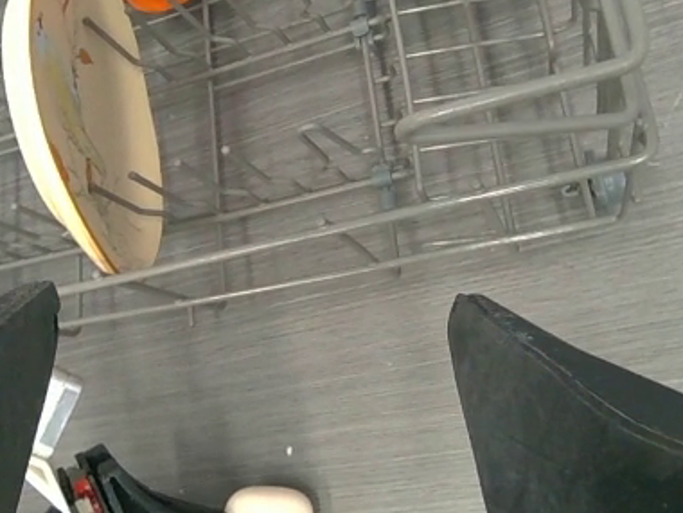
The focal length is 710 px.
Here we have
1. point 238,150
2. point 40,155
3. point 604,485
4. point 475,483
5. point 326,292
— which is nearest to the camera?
point 604,485

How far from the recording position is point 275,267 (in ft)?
1.507

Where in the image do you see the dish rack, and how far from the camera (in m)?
[279, 103], 0.479 m

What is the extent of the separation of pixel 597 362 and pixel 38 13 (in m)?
0.313

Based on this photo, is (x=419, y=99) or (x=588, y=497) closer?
(x=588, y=497)

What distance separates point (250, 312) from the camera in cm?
45.9

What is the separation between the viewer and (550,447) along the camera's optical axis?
10.4 centimetres

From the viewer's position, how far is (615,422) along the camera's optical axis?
0.086m

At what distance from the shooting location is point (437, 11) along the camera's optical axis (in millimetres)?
455

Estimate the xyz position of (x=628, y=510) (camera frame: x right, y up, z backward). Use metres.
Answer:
(0.032, -0.028, -0.083)

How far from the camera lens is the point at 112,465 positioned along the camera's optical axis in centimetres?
34.4

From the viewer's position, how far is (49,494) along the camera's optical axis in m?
0.327

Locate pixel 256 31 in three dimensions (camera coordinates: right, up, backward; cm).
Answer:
(-6.1, 16.0, -49.1)

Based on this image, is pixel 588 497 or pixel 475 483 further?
pixel 475 483

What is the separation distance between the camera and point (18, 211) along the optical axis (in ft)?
1.648

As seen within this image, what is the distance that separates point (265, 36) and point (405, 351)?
23.9cm

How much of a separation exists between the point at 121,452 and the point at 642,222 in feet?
1.158

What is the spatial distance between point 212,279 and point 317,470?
0.461ft
